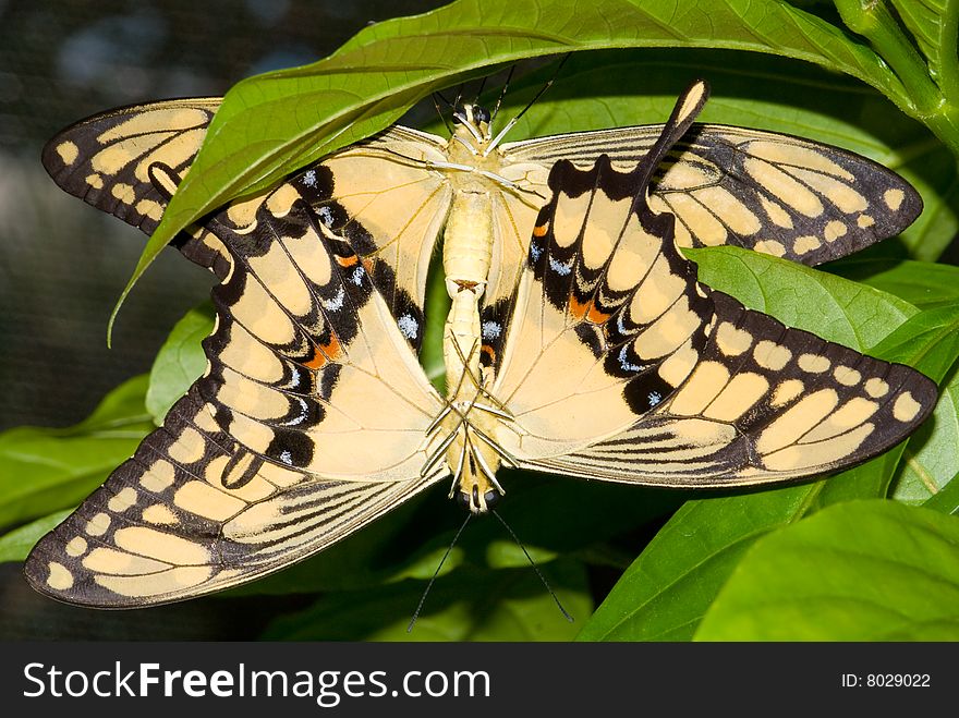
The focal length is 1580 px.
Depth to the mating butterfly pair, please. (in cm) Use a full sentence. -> The mating butterfly pair is at a depth of 19 cm.
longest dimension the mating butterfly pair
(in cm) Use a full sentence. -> The longest measurement of the mating butterfly pair is around 11 cm.
